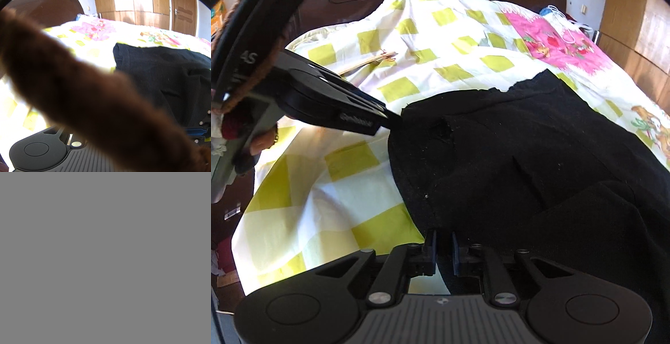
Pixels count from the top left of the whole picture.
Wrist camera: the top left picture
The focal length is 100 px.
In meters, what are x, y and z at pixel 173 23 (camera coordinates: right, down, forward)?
(1.922, -1.921, 1.805)

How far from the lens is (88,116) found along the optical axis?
0.069 metres

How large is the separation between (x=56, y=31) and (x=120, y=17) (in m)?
2.003

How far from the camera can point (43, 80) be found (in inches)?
2.58

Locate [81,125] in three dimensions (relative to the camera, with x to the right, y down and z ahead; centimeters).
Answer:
(-1.8, 2.5, 6.8)

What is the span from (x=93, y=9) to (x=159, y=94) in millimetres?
2354

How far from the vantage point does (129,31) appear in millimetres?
750

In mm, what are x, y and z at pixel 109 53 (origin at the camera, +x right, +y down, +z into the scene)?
(12, -159, 394)

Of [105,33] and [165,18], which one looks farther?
[165,18]

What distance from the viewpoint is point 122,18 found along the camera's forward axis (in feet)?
5.841

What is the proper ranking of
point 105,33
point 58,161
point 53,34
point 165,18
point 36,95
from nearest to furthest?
point 58,161, point 36,95, point 53,34, point 105,33, point 165,18

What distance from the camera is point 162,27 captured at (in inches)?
65.67

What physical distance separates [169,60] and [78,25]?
2.096ft

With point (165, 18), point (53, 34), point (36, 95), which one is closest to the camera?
point (36, 95)

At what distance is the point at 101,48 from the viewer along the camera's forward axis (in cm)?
40.3

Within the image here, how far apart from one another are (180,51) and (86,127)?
1.763ft

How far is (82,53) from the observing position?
0.385 m

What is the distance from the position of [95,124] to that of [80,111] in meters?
0.014

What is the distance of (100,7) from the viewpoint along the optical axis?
1.664 m

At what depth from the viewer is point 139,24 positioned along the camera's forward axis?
178.4cm

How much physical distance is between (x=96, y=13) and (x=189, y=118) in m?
1.812

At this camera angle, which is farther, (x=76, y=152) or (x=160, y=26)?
(x=160, y=26)
